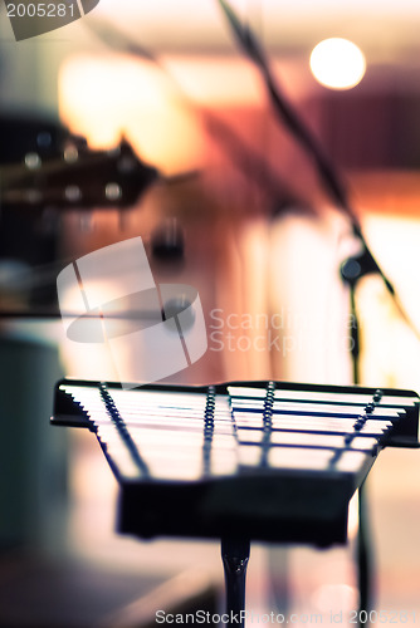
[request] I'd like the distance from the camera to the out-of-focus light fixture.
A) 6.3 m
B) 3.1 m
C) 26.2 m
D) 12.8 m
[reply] B
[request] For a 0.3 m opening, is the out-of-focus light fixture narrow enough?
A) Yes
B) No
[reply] A
